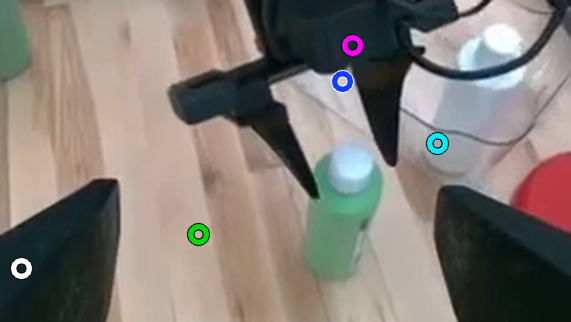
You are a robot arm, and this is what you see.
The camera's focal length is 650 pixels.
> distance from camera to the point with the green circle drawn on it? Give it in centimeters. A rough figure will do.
58 cm
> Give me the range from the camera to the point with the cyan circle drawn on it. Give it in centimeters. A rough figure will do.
58 cm
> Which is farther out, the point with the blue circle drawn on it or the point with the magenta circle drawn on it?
the point with the blue circle drawn on it
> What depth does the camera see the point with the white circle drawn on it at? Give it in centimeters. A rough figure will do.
7 cm
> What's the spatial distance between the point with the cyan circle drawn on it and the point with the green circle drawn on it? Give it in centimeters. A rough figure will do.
22 cm
